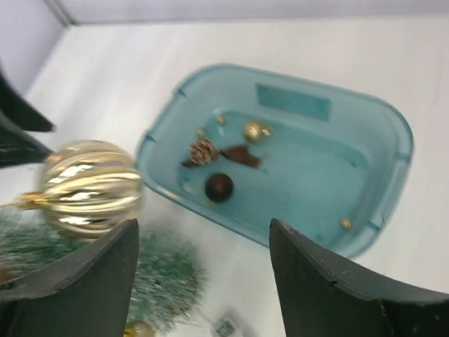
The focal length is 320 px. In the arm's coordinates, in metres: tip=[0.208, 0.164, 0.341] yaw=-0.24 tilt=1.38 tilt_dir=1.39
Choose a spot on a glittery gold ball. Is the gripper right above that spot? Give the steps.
Glittery gold ball: at (138, 334)
Going straight down, the gripper lands at: (281, 312)
Gap right in the picture ≈ -0.123 m
Gap up in the picture ≈ -0.034 m
Picture right, in the arm's axes = (cos(yaw), sin(yaw)) = (cos(-0.24), sin(-0.24)) = (0.971, -0.238)
Picture up, in the arm's axes = (-sin(yaw), cos(yaw)) = (0.238, 0.971)
Move = gap right · picture right + gap up · picture up = -0.123 · (0.971, -0.238) + (-0.034) · (0.238, 0.971) = (-0.128, -0.004) m
Goal = tip + move = (0.208, 0.164) + (-0.128, -0.004) = (0.080, 0.160) m
Distance to move = √((-0.128)² + (-0.004)²) = 0.128 m
Lined up (within 0.02 m)? 0.128 ≥ 0.02, so no
